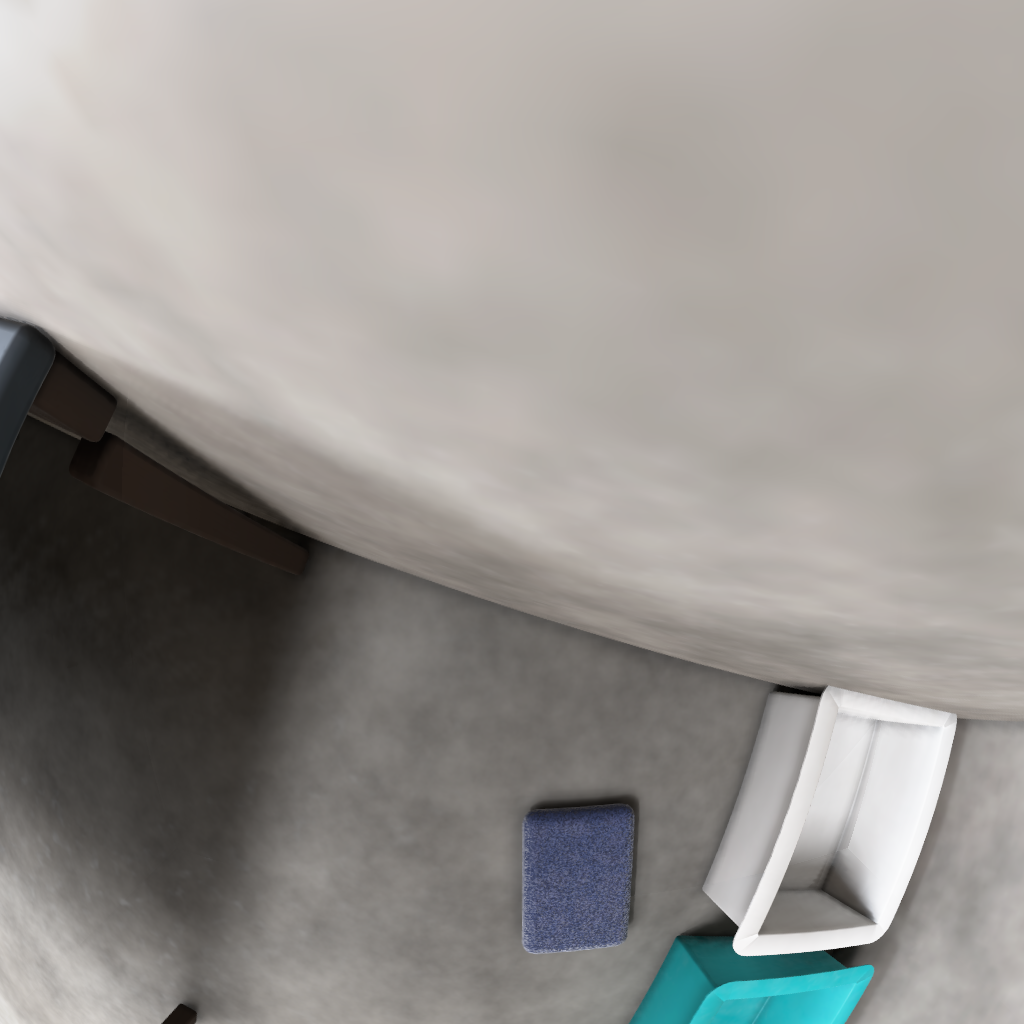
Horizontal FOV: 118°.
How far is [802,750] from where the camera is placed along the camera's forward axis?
0.799 meters

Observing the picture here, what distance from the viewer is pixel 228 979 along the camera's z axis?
2.380 feet

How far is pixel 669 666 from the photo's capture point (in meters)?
1.020

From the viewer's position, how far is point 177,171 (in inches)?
3.54

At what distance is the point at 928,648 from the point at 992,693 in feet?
1.128

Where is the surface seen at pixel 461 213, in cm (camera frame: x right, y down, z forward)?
(-1.1, -6.4, 9.3)

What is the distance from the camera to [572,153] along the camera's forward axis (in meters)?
0.071

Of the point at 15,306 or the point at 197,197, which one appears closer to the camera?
the point at 197,197

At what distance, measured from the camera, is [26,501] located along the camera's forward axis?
1.003 metres

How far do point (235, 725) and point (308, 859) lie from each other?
1.140 ft

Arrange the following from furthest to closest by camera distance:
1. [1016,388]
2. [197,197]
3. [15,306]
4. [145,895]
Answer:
[145,895] > [15,306] > [197,197] > [1016,388]

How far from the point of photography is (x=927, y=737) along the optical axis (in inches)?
31.05

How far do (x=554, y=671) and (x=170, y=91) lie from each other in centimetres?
104.9

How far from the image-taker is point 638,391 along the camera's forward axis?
140 millimetres

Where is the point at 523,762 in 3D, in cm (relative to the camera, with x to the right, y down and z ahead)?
(2.4, 52.5, 95.2)

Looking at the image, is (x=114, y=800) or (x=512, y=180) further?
(x=114, y=800)

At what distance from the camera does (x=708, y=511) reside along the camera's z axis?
20.7 centimetres

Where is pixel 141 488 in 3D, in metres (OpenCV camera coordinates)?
(-0.418, -0.027, 0.453)

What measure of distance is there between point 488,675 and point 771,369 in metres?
0.971

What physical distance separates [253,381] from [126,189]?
136 millimetres

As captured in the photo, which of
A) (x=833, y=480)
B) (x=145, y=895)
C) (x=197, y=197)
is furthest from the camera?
(x=145, y=895)

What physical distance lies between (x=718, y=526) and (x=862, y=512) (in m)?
0.074

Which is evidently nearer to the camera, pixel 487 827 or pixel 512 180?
pixel 512 180
